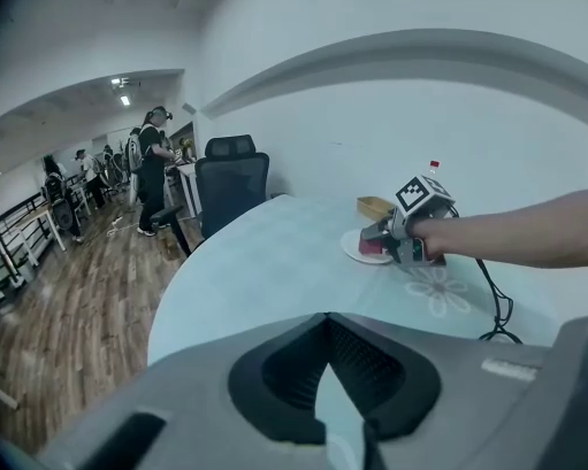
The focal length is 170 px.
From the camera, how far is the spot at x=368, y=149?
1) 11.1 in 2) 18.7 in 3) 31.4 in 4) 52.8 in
3) 31.4 in
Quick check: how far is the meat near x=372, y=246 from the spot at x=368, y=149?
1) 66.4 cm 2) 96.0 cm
1) 66.4 cm
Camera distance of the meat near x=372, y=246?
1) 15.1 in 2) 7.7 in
1) 15.1 in
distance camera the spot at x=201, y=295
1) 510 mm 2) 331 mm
2) 331 mm
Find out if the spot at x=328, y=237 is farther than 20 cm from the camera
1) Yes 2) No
1) Yes
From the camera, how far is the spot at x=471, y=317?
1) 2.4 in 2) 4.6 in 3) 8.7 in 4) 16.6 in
3) 8.7 in
